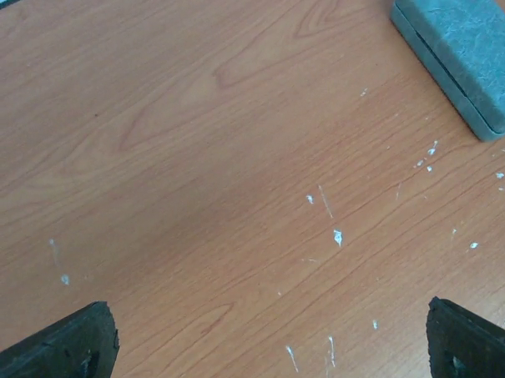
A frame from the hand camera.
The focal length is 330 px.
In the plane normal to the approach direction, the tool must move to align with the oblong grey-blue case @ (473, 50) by 17 centimeters to the right and 7 centimeters up.
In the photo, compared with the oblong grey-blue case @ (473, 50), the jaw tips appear lower.
